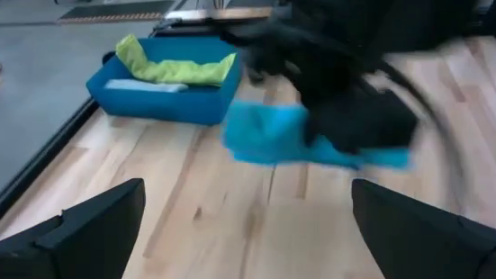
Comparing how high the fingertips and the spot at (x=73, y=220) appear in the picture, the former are higher.
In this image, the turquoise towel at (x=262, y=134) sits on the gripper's right.
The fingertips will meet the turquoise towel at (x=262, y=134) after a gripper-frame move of 2.7 cm right, 3.2 cm down and 16.0 cm forward.
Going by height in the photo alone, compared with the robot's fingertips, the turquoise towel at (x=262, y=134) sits higher.
